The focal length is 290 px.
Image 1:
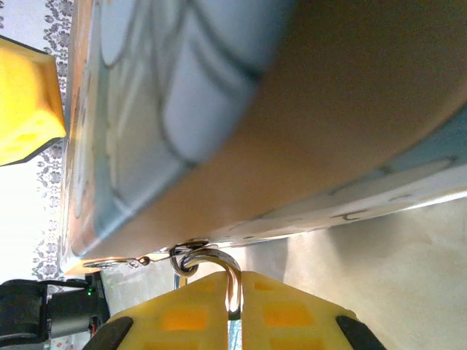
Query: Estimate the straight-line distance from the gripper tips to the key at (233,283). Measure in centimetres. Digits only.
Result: 0.8
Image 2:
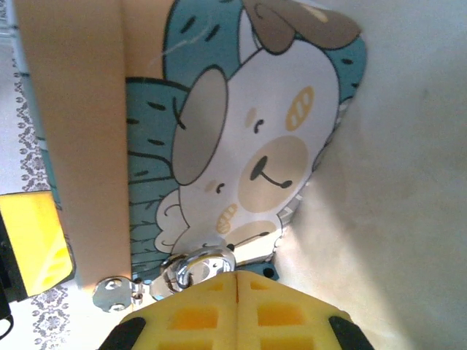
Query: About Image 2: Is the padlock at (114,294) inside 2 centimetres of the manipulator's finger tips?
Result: No
